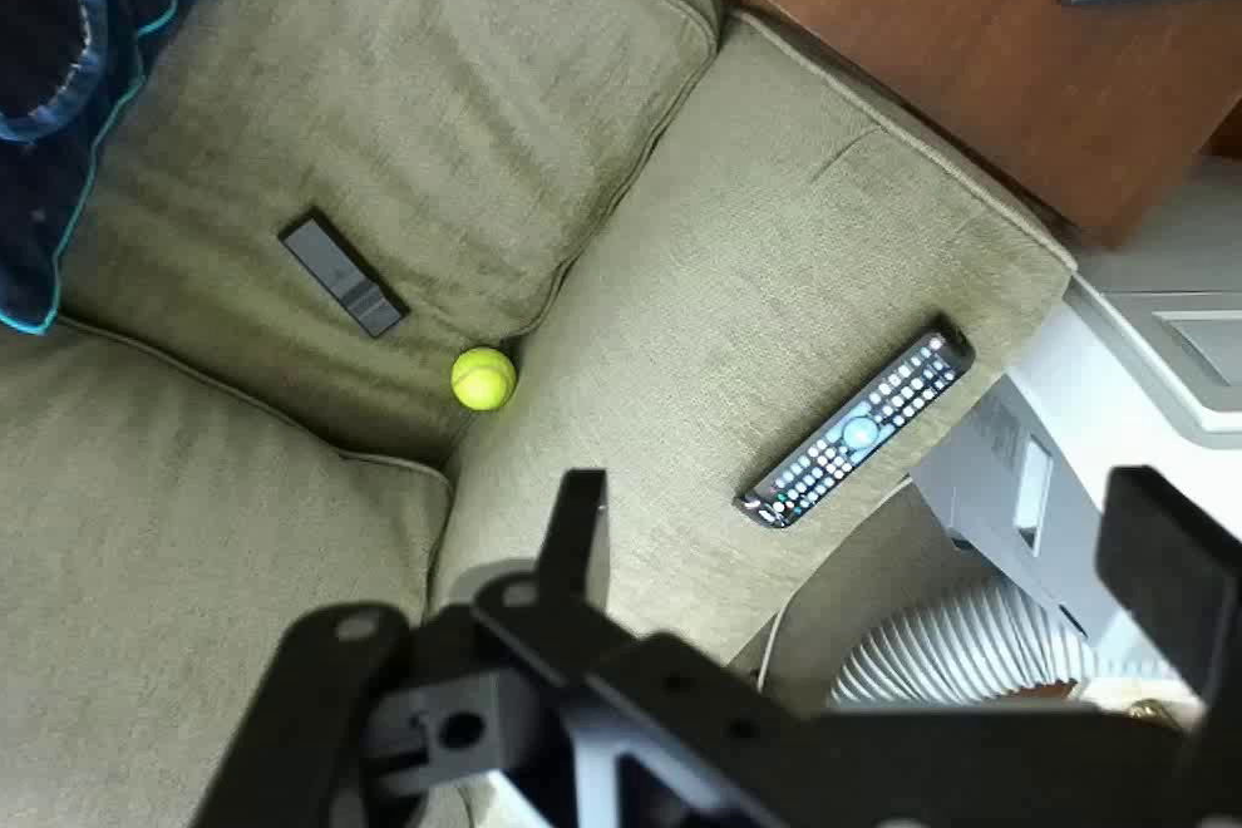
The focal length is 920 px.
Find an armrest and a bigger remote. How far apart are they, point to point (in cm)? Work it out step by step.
Armrest: at (811, 230), depth ~ 68.9 cm
Bigger remote: at (934, 361), depth ~ 67.0 cm
Difference in the image plane ~ 13.2 cm
Depth difference = 68.9 - 67.0 = 1.9 cm
Distance = sqrt(difference in the image plane**2 + depth difference**2) = sqrt(13.2**2 + 1.9**2) = 13.3 cm
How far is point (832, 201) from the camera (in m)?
0.69
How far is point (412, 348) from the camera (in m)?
0.91
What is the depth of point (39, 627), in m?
0.64
